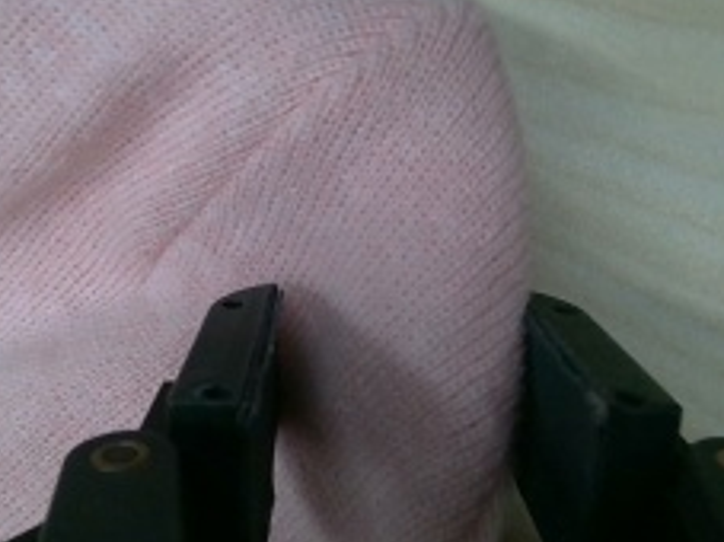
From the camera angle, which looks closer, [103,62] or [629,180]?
[103,62]

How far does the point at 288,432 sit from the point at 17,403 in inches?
1.53

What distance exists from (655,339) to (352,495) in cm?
6.3

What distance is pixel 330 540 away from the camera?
0.261 feet

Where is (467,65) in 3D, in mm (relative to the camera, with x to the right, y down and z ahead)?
(12, -23, 80)

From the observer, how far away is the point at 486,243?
78 millimetres

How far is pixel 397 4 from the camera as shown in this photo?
8.1 centimetres

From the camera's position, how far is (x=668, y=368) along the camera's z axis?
0.380ft

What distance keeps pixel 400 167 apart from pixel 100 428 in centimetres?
5.1

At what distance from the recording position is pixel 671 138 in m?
0.120

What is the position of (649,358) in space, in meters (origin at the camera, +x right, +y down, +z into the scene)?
(0.047, 0.015, 0.117)

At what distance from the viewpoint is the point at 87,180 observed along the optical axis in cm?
9.3

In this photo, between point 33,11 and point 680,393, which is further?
point 680,393

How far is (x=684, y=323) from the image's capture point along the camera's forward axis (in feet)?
0.380

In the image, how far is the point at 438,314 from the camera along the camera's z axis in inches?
3.05

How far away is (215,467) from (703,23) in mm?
110

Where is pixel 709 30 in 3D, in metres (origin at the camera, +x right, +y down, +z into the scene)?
(0.059, -0.041, 0.121)

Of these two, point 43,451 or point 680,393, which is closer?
point 43,451

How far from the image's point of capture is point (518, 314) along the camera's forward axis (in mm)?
79

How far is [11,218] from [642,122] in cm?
10.2

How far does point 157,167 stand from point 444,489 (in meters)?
0.054
